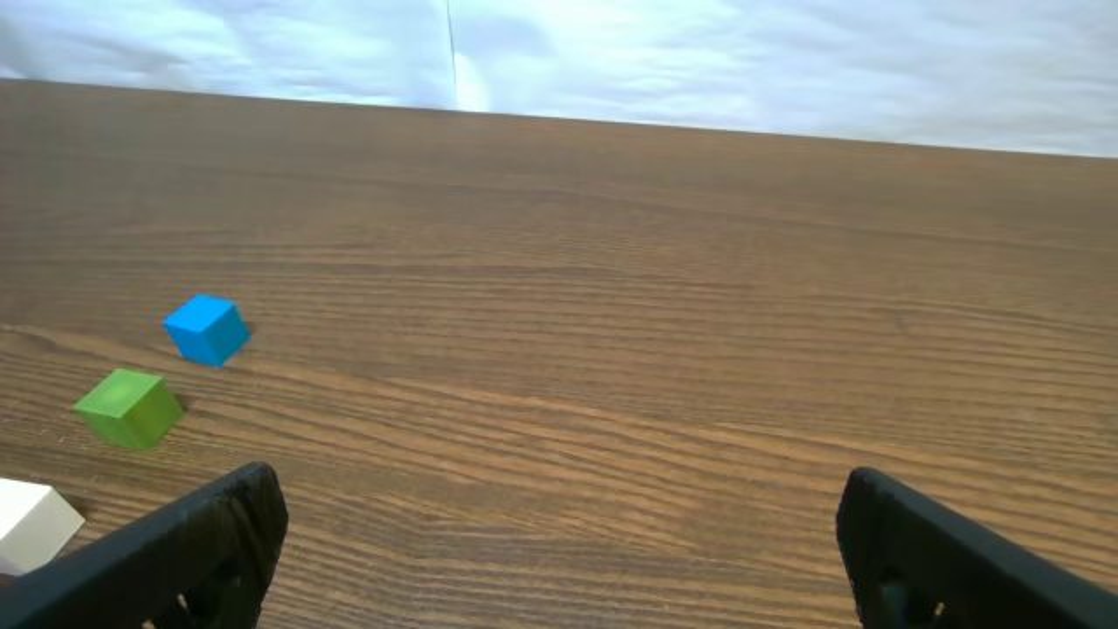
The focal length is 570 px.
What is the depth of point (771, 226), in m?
0.43
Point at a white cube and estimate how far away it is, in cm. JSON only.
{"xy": [41, 521], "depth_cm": 22.4}
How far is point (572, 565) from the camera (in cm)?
23.2
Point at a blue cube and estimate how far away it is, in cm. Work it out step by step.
Location: (207, 331)
Opposite edges: (186, 302), (230, 357)
Span in pixels = sqrt((230 - 186)**2 + (357 - 302)**2) = 70 px
Actual span ~ 3.8 cm
Distance from the camera = focal length * actual span / span in pixels = 570 * 3.8 / 70 = 30.9 cm
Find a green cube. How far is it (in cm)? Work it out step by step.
Location: (130, 409)
Opposite edges: (101, 436), (163, 380)
Span in pixels = sqrt((163 - 101)**2 + (436 - 380)**2) = 84 px
Actual span ~ 3.8 cm
Distance from the camera = focal length * actual span / span in pixels = 570 * 3.8 / 84 = 25.8 cm
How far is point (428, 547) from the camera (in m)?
0.24
